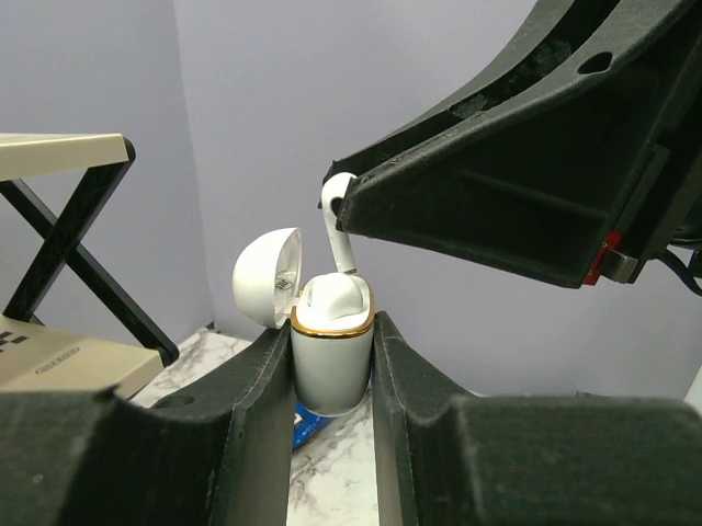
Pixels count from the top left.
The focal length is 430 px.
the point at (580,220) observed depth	0.134 m
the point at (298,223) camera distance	0.804 m
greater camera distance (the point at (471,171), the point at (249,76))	the point at (249,76)
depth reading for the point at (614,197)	0.126 m
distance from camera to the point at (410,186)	0.121 m
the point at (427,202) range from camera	0.124 m
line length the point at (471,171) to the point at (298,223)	0.695 m
